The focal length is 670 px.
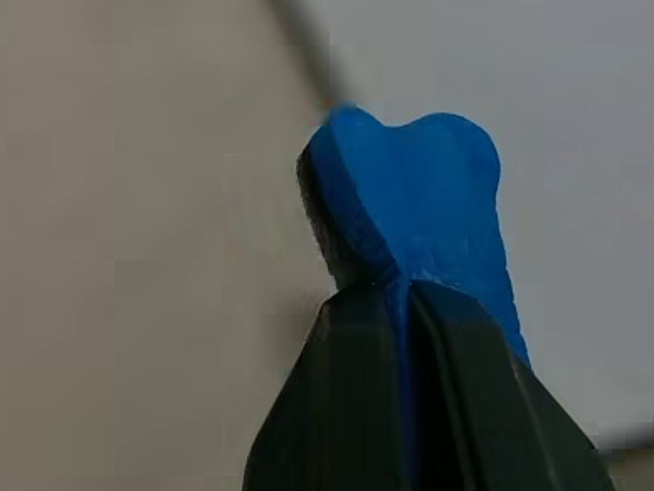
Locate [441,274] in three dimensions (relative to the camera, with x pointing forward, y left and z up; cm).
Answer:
(10.3, -1.8, -0.5)

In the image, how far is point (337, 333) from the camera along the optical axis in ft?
0.25

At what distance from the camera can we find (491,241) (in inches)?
4.46

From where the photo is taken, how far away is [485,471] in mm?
63

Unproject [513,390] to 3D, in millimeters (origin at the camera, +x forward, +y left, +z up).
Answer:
(70, -20, -15)

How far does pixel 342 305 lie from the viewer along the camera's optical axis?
8.3 centimetres

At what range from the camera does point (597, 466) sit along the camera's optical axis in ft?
0.22

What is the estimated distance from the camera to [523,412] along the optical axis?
68 millimetres

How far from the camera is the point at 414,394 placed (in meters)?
0.08

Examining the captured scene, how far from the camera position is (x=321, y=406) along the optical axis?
2.68 inches

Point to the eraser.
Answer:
[414, 190]

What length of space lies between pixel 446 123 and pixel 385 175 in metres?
0.02

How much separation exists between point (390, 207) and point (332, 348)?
0.04 meters
